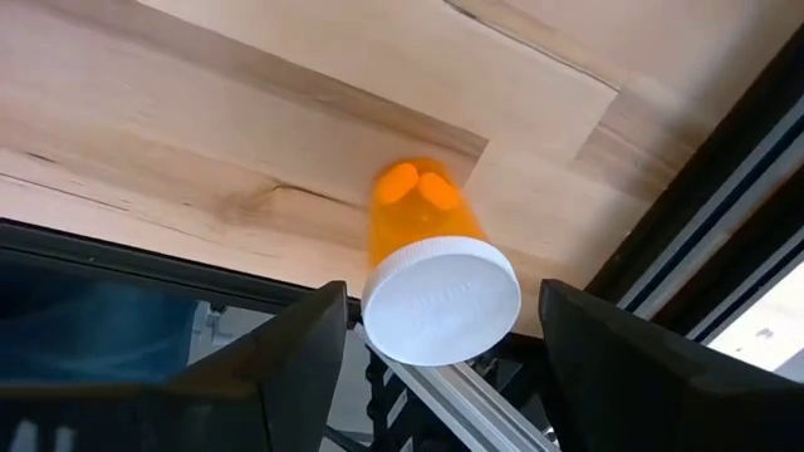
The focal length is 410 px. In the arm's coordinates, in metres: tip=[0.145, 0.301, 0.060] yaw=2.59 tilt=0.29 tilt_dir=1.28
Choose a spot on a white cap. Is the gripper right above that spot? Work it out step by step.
White cap: pixel (442, 301)
Going straight down, the gripper lands at: (449, 286)
Gap right in the picture ≈ -0.001 m
Gap up in the picture ≈ -0.006 m
Picture right, in the arm's axes = (cos(yaw), sin(yaw)) = (cos(2.59), sin(2.59)) = (-0.852, 0.524)
Picture up, in the arm's axes = (-sin(yaw), cos(yaw)) = (-0.524, -0.852)
Move = gap right × picture right + gap up × picture up = -0.001 × (-0.852, 0.524) + (-0.006) × (-0.524, -0.852) = (0.004, 0.005) m
Target = tip + move = (0.145, 0.301) + (0.004, 0.005) = (0.149, 0.306) m
Length of the move = √(0.004² + 0.005²) = 0.006 m
Lined up (within 0.02 m)? 0.006 < 0.02, so yes
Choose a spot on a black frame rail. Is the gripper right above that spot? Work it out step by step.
Black frame rail: pixel (704, 215)
Going straight down, the gripper lands at: (449, 286)
Gap right in the picture ≈ 0.123 m
Gap up in the picture ≈ -0.023 m, ignoring height (the point only appears above the landing spot because of the viewpoint)
Picture right, in the arm's axes = (cos(yaw), sin(yaw)) = (cos(2.59), sin(2.59)) = (-0.852, 0.524)
Picture up, in the arm's axes = (-sin(yaw), cos(yaw)) = (-0.524, -0.852)
Move = gap right × picture right + gap up × picture up = 0.123 × (-0.852, 0.524) + (-0.023) × (-0.524, -0.852) = (-0.093, 0.084) m
Target = tip + move = (0.145, 0.301) + (-0.093, 0.084) = (0.052, 0.385) m
Length of the move = √((-0.093)² + 0.084²) = 0.125 m
Lined up (within 0.02 m)? 0.125 ≥ 0.02, so no
